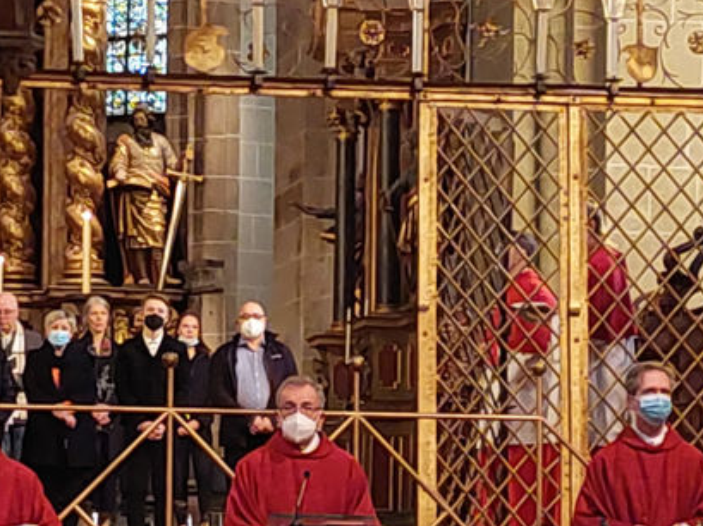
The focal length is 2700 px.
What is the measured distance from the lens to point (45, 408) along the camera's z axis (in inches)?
512

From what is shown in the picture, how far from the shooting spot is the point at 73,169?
68.8ft

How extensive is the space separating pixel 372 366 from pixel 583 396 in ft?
12.5

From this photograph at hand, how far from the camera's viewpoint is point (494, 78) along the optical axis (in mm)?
18384

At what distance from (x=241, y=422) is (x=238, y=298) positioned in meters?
6.63

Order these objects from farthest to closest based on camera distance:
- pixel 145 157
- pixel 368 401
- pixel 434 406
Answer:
pixel 145 157
pixel 368 401
pixel 434 406

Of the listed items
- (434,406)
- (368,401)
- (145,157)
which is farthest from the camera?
(145,157)

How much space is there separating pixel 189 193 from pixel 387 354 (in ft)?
17.5

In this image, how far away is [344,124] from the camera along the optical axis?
19.1 m

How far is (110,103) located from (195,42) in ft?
23.4

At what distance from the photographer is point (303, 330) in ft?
74.1

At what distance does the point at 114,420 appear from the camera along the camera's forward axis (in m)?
15.5

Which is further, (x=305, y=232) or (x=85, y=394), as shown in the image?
(x=305, y=232)

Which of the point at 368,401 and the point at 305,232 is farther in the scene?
the point at 305,232

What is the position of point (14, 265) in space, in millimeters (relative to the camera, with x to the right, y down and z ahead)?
(-2559, 18, 20420)

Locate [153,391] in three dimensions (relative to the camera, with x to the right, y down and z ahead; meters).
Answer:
(-1.18, 0.77, 16.12)

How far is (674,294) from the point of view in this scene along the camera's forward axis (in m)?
14.9

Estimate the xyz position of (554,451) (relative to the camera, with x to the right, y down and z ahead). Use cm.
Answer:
(110, 102, 1467)

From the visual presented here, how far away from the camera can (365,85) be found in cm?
1399

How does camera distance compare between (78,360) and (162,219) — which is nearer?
(78,360)

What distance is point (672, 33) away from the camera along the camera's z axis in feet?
57.7

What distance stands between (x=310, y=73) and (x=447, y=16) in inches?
133

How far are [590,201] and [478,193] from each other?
3.27 ft
